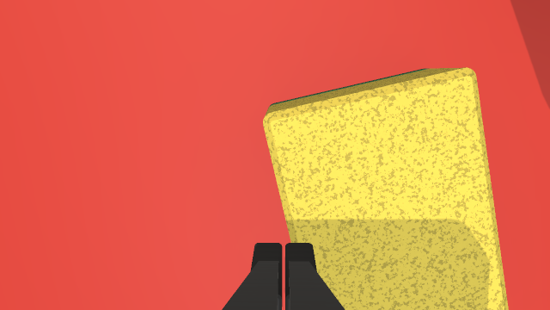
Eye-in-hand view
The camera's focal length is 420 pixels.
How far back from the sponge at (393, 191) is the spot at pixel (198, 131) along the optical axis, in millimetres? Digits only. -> 34
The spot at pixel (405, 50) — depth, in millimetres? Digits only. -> 137
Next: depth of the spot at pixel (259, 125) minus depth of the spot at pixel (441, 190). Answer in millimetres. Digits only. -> 33
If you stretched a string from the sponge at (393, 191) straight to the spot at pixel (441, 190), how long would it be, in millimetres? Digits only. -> 13
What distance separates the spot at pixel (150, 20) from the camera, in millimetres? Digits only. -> 137
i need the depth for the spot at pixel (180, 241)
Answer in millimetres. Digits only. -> 152
